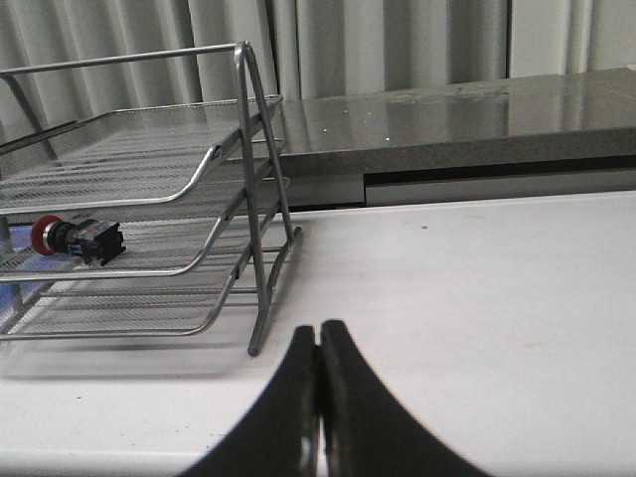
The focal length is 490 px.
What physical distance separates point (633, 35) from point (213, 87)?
1.067 meters

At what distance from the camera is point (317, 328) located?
47.7 cm

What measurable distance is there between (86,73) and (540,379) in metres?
1.415

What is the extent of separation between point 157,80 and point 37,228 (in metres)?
1.060

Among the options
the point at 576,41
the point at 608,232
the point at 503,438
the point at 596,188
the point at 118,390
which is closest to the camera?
the point at 503,438

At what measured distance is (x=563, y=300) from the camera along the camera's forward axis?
0.477 meters

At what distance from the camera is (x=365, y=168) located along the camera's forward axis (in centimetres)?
73.7

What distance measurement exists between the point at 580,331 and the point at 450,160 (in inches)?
13.44

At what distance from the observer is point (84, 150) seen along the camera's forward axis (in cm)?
61.0

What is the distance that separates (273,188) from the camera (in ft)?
2.064

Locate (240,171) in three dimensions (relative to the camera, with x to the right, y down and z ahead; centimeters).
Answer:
(-7.7, -5.8, 50.9)

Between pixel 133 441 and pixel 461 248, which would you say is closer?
pixel 133 441

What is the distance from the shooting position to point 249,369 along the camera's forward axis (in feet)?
1.419

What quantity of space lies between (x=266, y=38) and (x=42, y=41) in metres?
0.658

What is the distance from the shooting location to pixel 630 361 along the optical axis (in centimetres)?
39.0

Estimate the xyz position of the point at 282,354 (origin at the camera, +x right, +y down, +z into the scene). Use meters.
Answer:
(-0.029, 0.116, 0.447)

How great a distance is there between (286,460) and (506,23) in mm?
1342

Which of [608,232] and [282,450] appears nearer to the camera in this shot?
[282,450]

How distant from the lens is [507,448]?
1.075 ft

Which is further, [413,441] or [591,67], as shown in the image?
[591,67]

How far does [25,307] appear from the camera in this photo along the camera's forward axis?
21.75 inches

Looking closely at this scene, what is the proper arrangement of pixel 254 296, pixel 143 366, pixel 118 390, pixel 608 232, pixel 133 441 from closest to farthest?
pixel 133 441, pixel 118 390, pixel 143 366, pixel 254 296, pixel 608 232

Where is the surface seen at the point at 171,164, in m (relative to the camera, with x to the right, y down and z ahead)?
(-0.145, -0.063, 0.496)
